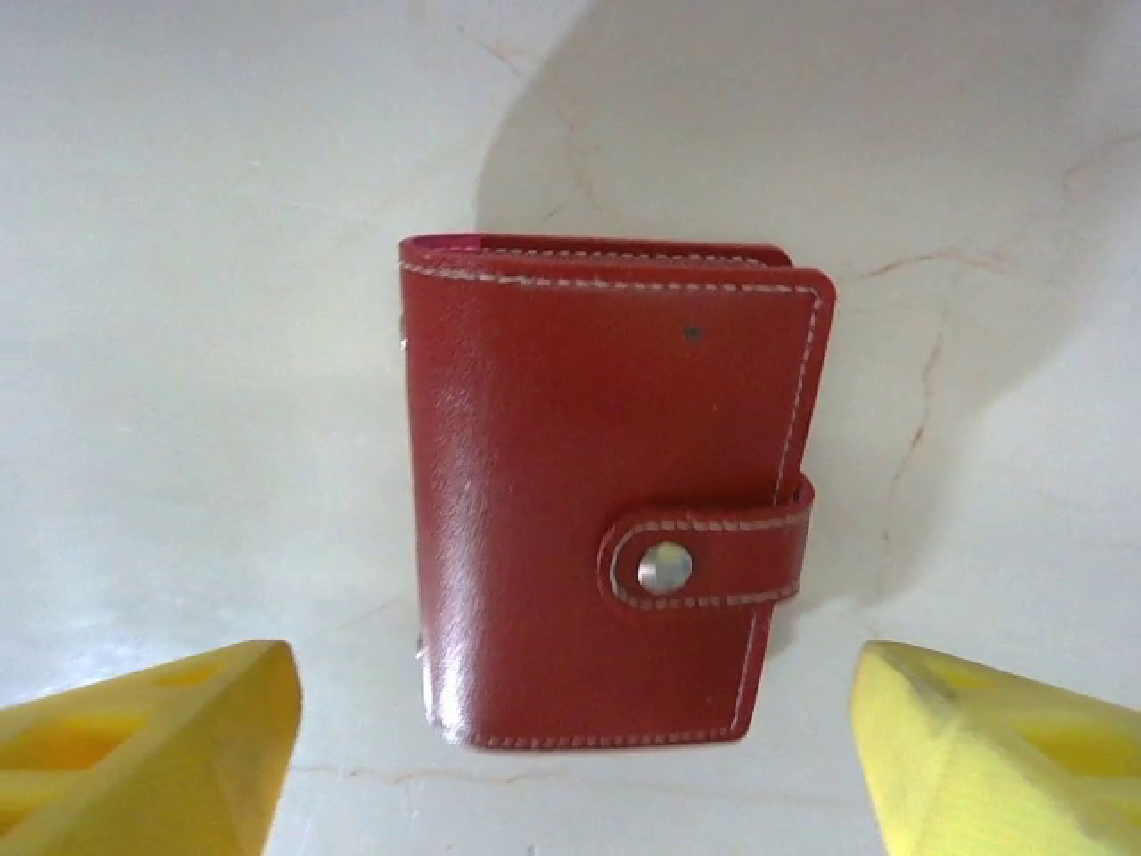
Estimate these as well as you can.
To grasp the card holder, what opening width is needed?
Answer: 0.074 m
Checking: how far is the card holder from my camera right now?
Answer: 0.116 m
